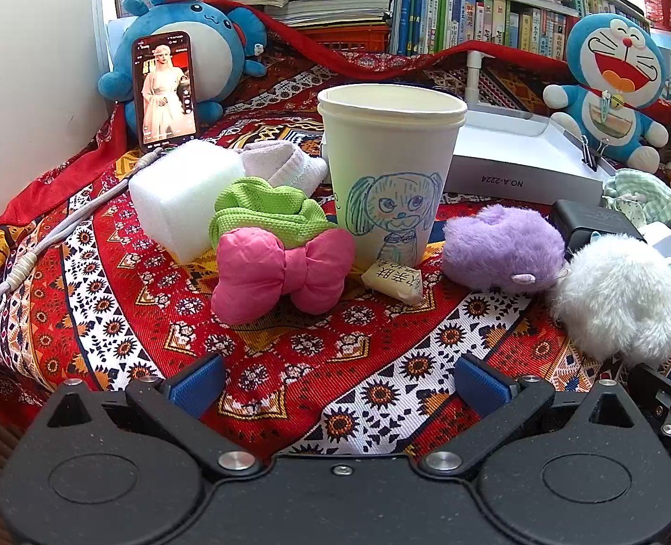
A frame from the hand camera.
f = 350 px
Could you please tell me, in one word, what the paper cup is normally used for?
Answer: Drinking
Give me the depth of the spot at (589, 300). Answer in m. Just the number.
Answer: 0.143
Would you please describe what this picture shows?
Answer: A two-fingered gripper faces a patterned red cloth holding a paper cup, a pink bow, fluffy items, plush toys and other small objects, with books behind.
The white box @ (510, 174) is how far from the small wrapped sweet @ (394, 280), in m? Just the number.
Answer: 0.158
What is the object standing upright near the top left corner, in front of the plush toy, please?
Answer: A smartphone
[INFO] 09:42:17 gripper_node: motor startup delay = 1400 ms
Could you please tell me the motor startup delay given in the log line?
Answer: 1400 ms
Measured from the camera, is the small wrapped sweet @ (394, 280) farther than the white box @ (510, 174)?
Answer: no
